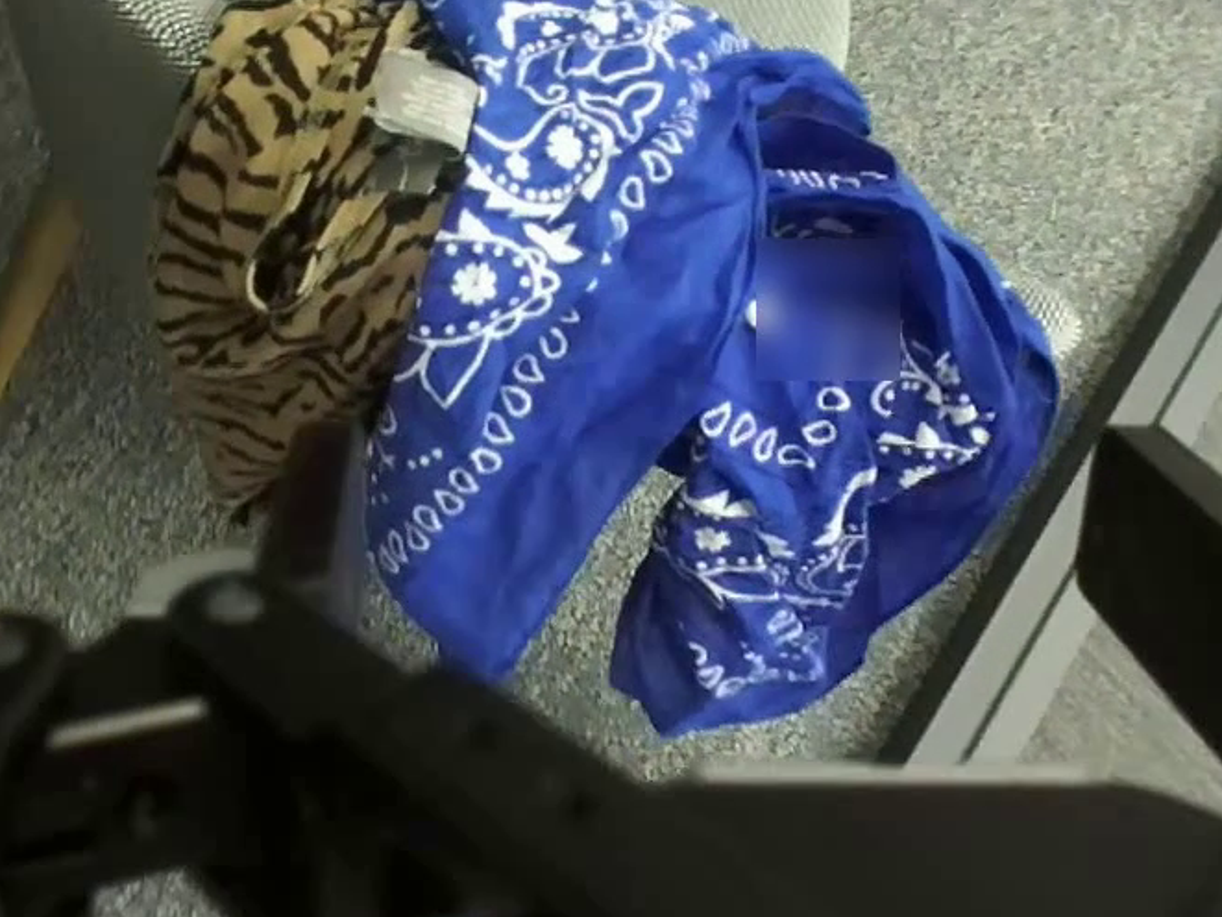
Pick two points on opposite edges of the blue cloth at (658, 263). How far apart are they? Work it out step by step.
True size ~ 20.8 cm
Edges: (432, 635), (788, 51)
Apparent size = sqrt((788 - 432)**2 + (635 - 51)**2) = 684 px
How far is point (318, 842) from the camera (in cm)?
9.7
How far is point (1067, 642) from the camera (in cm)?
128.1
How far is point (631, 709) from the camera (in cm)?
119.0
